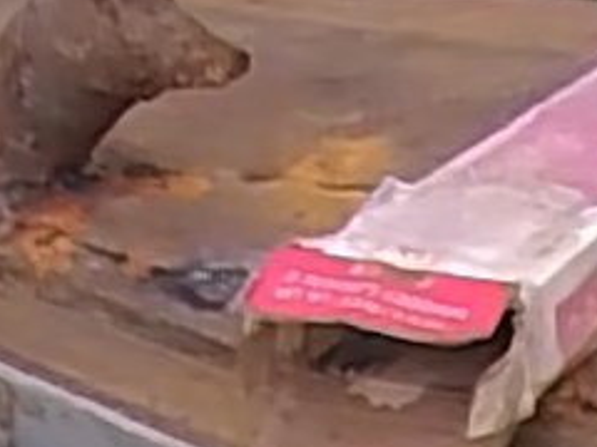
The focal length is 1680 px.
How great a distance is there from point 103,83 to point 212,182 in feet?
0.32

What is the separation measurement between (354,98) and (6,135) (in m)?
0.18

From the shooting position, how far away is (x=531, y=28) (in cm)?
94.4

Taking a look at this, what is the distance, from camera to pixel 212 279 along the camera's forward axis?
1.969 feet

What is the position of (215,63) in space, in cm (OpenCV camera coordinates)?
(-3.0, -5.8, 60.5)

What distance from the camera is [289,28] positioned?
0.97 m

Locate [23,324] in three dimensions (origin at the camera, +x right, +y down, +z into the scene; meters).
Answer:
(-0.106, 0.039, 0.647)

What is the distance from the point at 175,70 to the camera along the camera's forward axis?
615 millimetres

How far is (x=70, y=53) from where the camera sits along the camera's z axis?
0.63 m

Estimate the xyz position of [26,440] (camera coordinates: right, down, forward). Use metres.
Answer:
(-0.097, 0.077, 0.599)

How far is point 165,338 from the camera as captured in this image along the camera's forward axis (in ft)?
1.96

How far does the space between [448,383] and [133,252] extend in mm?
194

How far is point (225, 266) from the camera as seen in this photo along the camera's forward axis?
60.5cm

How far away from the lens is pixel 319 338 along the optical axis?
49.8 cm

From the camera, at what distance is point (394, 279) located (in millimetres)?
464
